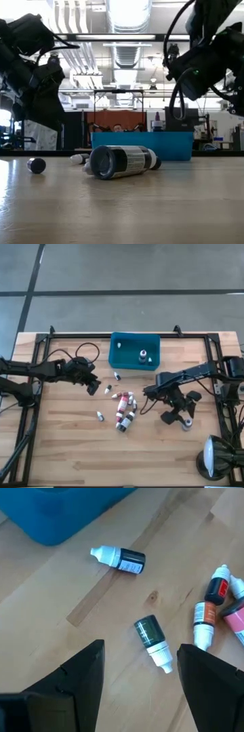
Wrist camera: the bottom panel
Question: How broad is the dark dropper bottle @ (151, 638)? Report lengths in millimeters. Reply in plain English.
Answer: Just about 17 millimeters.

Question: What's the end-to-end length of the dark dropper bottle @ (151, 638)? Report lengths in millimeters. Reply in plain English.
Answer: Somewhere around 50 millimeters.

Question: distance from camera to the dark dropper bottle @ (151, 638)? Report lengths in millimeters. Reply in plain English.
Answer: Approximately 177 millimeters.

